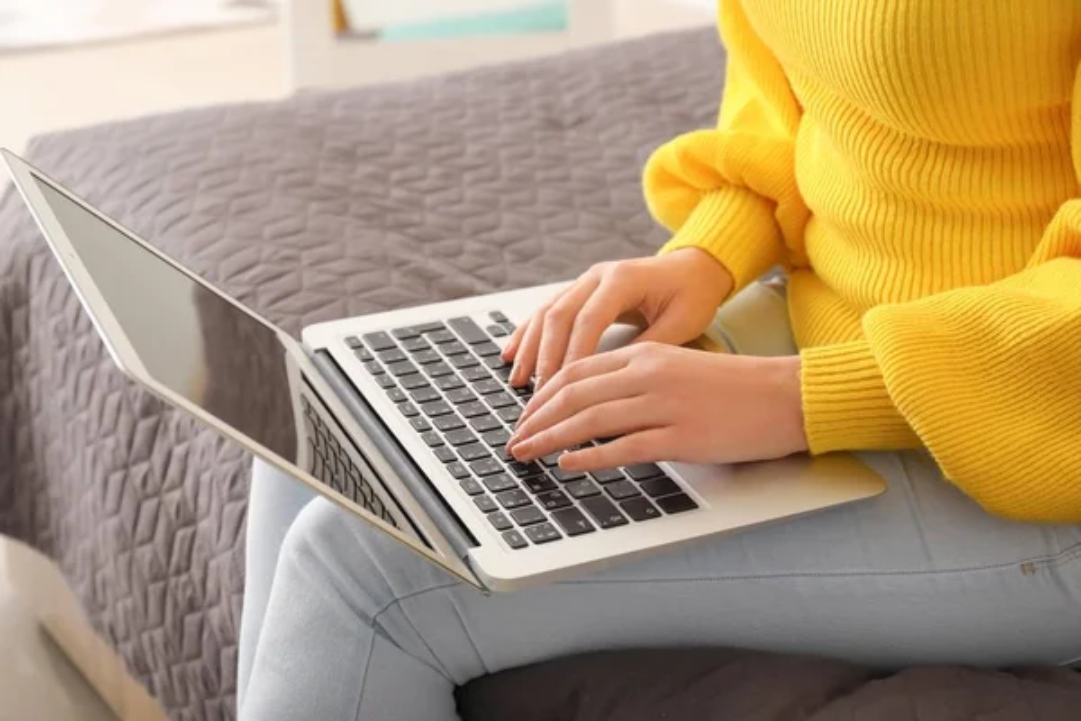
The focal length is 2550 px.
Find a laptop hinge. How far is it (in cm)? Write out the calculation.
Location: (395, 456)
Edges: (316, 352), (467, 561)
Apparent span = √((467 - 316)² + (561 - 352)²) = 258 px
True span ≈ 14.1 cm
Depth = focal length · true span / apparent span = 2550 · 14.1 / 258 = 139.4 cm
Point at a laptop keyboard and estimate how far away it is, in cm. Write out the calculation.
Location: (483, 424)
Edges: (368, 334), (624, 525)
Apparent span = √((624 - 368)² + (525 - 334)²) = 319 px
True span ≈ 17.6 cm
Depth = focal length · true span / apparent span = 2550 · 17.6 / 319 = 140.7 cm
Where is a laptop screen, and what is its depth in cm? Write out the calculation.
Location: (188, 330)
Edges: (36, 179), (299, 464)
Apparent span = √((299 - 36)² + (464 - 179)²) = 388 px
True span ≈ 21.2 cm
Depth = focal length · true span / apparent span = 2550 · 21.2 / 388 = 139.3 cm
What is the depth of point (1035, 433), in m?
1.340
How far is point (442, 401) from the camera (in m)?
1.450
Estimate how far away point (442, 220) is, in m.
1.868
